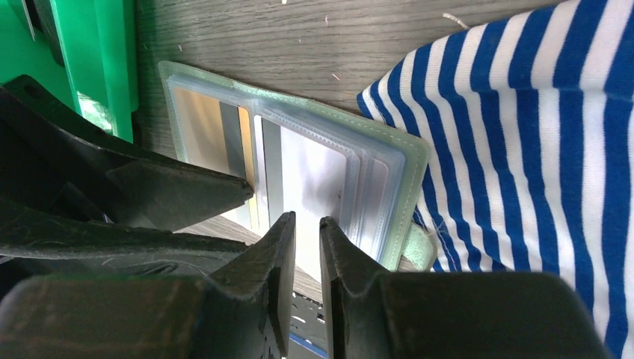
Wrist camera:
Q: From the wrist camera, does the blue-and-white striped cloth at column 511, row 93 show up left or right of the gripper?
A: right
